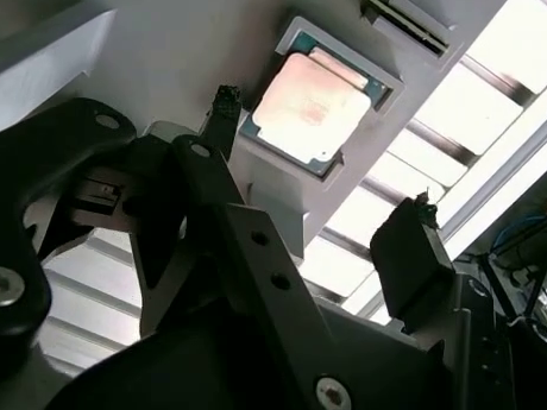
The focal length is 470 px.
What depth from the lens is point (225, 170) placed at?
0.110 meters

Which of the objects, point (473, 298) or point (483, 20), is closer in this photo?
point (473, 298)

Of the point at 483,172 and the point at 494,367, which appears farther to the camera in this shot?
the point at 483,172

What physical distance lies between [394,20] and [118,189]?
0.134 m

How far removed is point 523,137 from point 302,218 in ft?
0.398

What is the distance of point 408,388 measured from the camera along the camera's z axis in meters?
0.079

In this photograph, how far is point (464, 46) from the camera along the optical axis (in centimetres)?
20.8

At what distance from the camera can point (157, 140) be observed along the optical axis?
11.5cm

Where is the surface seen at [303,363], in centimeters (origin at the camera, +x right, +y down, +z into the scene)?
(0.4, 2.2, 6.6)

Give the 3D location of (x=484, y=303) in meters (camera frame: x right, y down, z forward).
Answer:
(0.049, 0.023, 0.108)

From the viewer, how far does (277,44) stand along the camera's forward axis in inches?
8.26

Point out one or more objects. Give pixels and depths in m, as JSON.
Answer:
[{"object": "cpu", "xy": [308, 107], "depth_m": 0.210}]

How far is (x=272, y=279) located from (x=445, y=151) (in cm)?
19.3

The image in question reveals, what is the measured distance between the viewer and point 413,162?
24.9 cm

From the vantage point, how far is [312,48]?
19.9 centimetres

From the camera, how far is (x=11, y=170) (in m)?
0.080

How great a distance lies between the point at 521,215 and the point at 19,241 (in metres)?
1.395

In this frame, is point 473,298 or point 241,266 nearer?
point 241,266
